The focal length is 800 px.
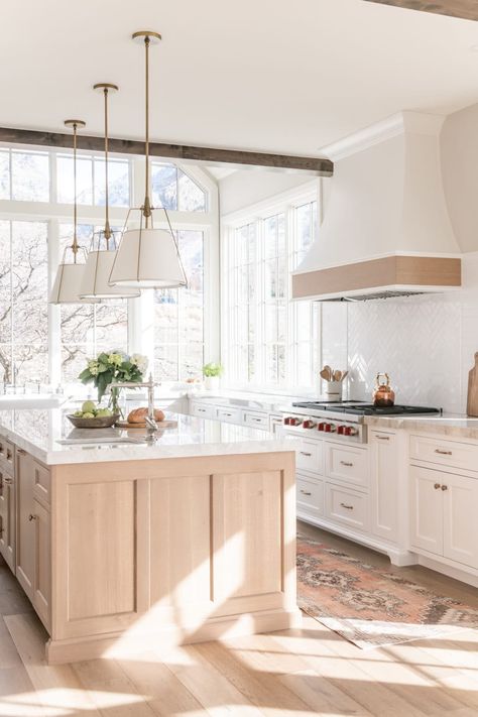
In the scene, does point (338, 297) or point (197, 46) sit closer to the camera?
point (197, 46)

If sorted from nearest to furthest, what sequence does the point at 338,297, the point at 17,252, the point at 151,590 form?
the point at 151,590
the point at 338,297
the point at 17,252

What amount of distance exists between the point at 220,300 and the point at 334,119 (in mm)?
3792

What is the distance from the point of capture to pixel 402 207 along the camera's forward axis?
17.2 feet

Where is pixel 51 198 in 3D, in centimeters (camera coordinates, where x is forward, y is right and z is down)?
(817, -191, -164)

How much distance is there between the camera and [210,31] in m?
3.86

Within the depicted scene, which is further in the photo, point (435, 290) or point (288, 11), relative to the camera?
point (435, 290)

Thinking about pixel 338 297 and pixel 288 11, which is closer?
pixel 288 11

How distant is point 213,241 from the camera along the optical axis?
29.0ft

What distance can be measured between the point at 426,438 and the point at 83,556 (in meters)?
2.22

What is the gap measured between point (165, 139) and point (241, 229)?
9.45 feet

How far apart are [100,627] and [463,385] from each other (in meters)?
2.86

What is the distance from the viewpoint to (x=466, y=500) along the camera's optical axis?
14.4 feet

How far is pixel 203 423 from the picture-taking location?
181 inches

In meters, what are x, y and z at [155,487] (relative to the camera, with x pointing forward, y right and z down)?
(3.56, -0.37, 0.57)

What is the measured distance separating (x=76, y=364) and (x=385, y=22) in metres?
5.38

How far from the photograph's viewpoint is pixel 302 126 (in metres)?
5.48

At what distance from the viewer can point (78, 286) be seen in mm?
4863

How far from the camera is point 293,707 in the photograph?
296cm

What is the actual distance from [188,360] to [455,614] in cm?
528

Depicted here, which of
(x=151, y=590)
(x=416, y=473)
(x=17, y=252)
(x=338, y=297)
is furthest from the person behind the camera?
(x=17, y=252)

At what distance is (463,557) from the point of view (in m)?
4.41

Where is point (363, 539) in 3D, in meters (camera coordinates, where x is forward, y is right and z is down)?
(5.25, 0.82, 1.18)
